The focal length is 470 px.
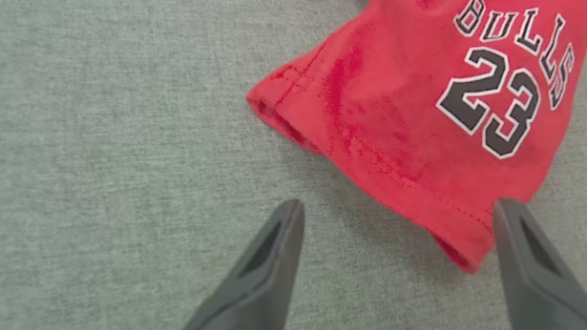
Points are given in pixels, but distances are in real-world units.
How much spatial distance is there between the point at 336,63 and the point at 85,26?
9.3cm

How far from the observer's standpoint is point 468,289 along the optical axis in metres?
0.146

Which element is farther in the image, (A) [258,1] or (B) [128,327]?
(A) [258,1]

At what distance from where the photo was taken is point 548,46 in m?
0.162

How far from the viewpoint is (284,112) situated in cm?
15.5

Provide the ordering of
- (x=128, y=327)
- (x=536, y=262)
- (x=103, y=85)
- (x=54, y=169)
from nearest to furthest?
1. (x=536, y=262)
2. (x=128, y=327)
3. (x=54, y=169)
4. (x=103, y=85)

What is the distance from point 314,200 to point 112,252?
0.061 m

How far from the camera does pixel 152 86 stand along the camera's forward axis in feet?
0.569

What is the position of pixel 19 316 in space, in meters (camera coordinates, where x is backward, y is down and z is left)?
(-0.129, 0.039, 0.069)

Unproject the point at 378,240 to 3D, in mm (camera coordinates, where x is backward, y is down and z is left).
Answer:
(-151, 25, -29)

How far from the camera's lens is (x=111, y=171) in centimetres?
15.3

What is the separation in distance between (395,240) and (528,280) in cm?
7.7

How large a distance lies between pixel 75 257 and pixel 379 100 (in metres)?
0.099

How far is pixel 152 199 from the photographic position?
0.149 metres

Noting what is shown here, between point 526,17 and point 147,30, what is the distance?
0.472 ft

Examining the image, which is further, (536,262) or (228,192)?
(228,192)

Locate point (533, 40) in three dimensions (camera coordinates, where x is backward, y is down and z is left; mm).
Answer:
(-161, -47, -89)

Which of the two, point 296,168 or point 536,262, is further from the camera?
point 296,168

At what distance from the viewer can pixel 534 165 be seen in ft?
0.493

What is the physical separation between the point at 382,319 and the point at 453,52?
0.093m

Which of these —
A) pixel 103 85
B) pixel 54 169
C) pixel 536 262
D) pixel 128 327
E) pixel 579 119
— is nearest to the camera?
pixel 536 262

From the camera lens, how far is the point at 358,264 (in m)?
0.146

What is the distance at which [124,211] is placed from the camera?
14.6cm
